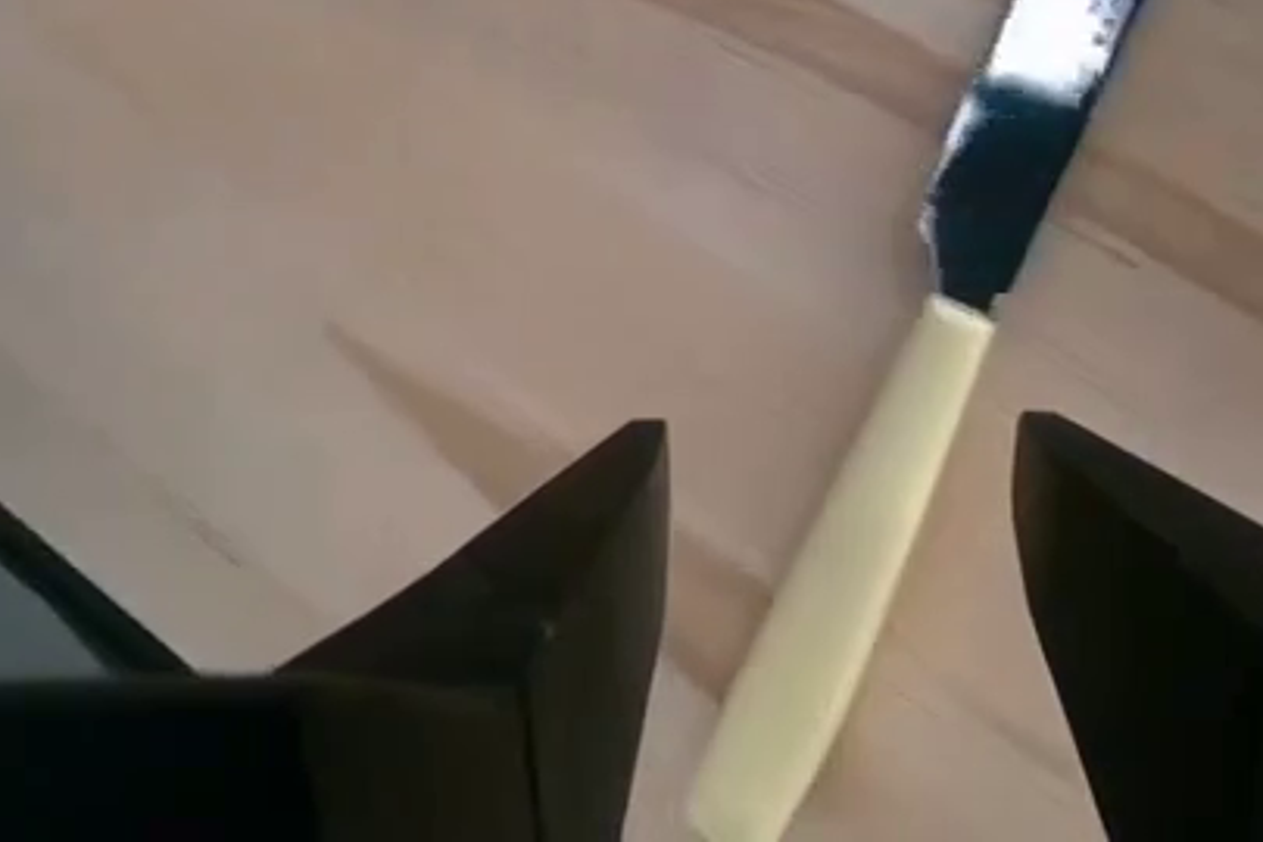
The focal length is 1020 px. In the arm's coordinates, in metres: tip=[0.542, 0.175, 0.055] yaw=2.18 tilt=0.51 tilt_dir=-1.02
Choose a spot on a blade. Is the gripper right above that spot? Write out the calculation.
Blade: at (977, 244)
Going straight down, the gripper lands at: (965, 329)
Gap right in the picture ≈ 0.000 m
Gap up in the picture ≈ 0.012 m
Picture right, in the arm's axes = (cos(yaw), sin(yaw)) = (cos(2.18), sin(2.18)) = (-0.572, 0.820)
Picture up, in the arm's axes = (-sin(yaw), cos(yaw)) = (-0.820, -0.572)
Move = gap right × picture right + gap up × picture up = 0.000 × (-0.572, 0.820) + 0.012 × (-0.820, -0.572) = (-0.010, -0.007) m
Target = tip + move = (0.542, 0.175) + (-0.010, -0.007) = (0.532, 0.168) m
Length of the move = √((-0.010)² + (-0.007)²) = 0.012 m
Lined up (within 0.02 m)? 0.012 < 0.02, so yes
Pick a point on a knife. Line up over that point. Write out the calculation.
Knife: at (865, 534)
Going straight down, the gripper lands at: (965, 329)
Gap right in the picture ≈ -0.013 m
Gap up in the picture ≈ -0.037 m
Picture right, in the arm's axes = (cos(yaw), sin(yaw)) = (cos(2.18), sin(2.18)) = (-0.572, 0.820)
Picture up, in the arm's axes = (-sin(yaw), cos(yaw)) = (-0.820, -0.572)
Move = gap right × picture right + gap up × picture up = -0.013 × (-0.572, 0.820) + (-0.037) × (-0.820, -0.572) = (0.038, 0.011) m
Target = tip + move = (0.542, 0.175) + (0.038, 0.011) = (0.580, 0.186) m
Length of the move = √(0.038² + 0.011²) = 0.040 m
Lined up before moving (within 0.02 m)? 0.040 ≥ 0.02, so no
